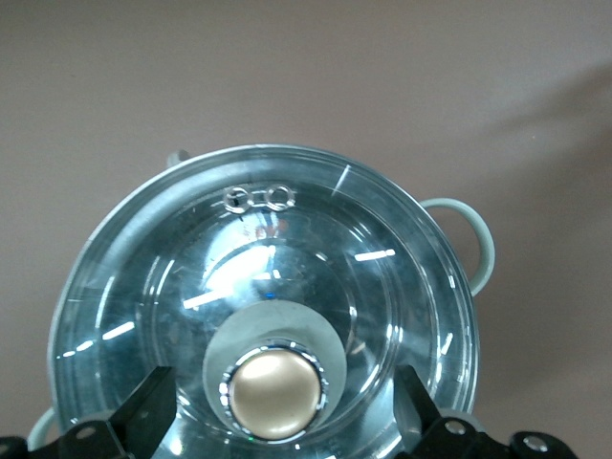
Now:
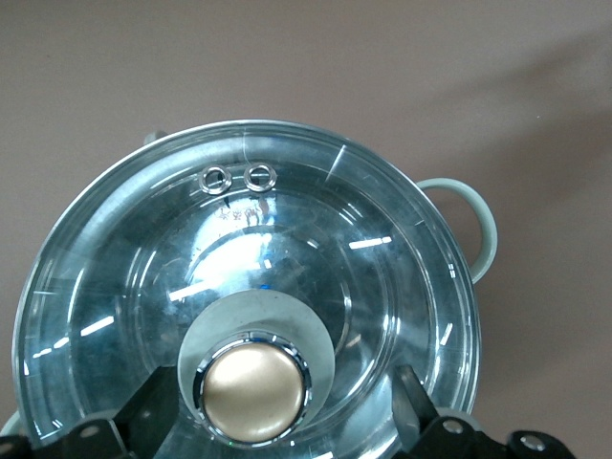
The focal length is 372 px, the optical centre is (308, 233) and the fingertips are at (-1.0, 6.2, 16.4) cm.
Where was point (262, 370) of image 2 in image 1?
[284, 373]
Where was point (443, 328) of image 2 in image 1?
[443, 337]
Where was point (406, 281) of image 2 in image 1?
[410, 294]
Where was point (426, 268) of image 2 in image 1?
[429, 282]
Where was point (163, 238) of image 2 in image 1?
[179, 249]
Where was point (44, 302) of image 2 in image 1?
[77, 309]
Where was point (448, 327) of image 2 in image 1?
[449, 337]
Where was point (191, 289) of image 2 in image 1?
[205, 297]
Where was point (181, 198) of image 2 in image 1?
[199, 213]
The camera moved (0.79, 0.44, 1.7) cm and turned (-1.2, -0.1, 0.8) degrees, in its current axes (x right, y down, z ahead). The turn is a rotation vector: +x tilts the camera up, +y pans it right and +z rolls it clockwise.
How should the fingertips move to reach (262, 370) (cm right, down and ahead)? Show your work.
Match in image 1: (284, 373)
Lens distortion: small
With the camera's turn undone = (284, 373) rotated by (1.2, 0.1, -0.8) degrees = (287, 364)
Shift in x = 287 - 262 = 25 px
Pixels from centre = 287 - 308 = -21 px
Depth = (focal length * move right - pixels from centre * move ahead) / shift = (372 * 0.79 - (-21) * 1.7) / 25 = (293.88 - (-35.7)) / 25 = 329.58 / 25 = 13.2 cm
Right of the camera = (x - centre x) * depth / focal length = (262 - 308) * 13.2 / 372 = -1.6 cm
Down from the camera = (y - centre y) * depth / focal length = (370 - 233) * 13.2 / 372 = 4.9 cm
Offset = (right, down, depth) - fingertips = (-1.6, 4.9, 13.2) - (-1.0, 6.2, 16.4) = (-0.6, -1.3, -3.2) cm
Would closing now pinch that exact spot? maybe
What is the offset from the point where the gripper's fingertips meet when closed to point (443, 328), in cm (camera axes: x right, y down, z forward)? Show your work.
Match in image 1: (443, 337)
Lens distortion: small
With the camera's turn undone = (443, 337) rotated by (1.2, 0.1, -0.8) degrees = (444, 327)
Shift in x = 444 - 443 = 1 px, too small to triangulate
Depth ~ 20.7 cm
Right of the camera = (x - centre x) * depth / focal length = (443 - 308) * 20.7 / 372 = 7.5 cm
Down from the camera = (y - centre y) * depth / focal length = (328 - 233) * 20.7 / 372 = 5.3 cm
Offset = (right, down, depth) - fingertips = (7.5, 5.3, 20.7) - (-1.0, 6.2, 16.4) = (8.5, -0.9, 4.3) cm
Would closing now pinch that exact spot? no
